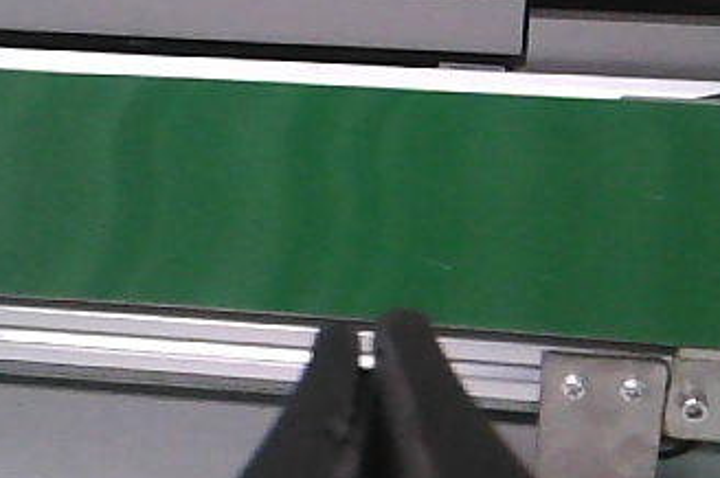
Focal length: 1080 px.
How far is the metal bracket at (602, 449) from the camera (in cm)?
30.2
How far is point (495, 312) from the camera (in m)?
0.31
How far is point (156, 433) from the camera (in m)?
0.37
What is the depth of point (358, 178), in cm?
37.5
